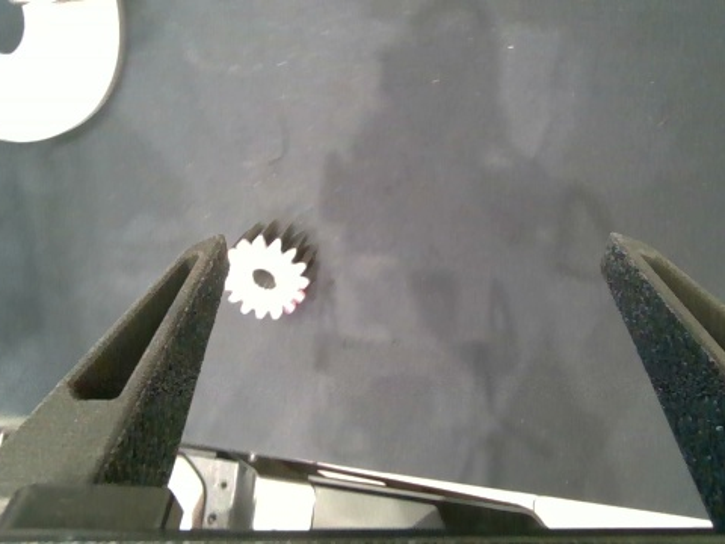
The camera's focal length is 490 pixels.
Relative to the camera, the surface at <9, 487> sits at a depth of 0.06 metres.
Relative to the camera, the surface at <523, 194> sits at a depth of 0.27 metres.
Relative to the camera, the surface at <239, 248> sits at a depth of 0.27 metres.
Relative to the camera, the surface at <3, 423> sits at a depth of 0.46 metres.
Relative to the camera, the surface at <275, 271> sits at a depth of 0.28 metres.
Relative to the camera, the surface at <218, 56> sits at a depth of 0.26 metres.
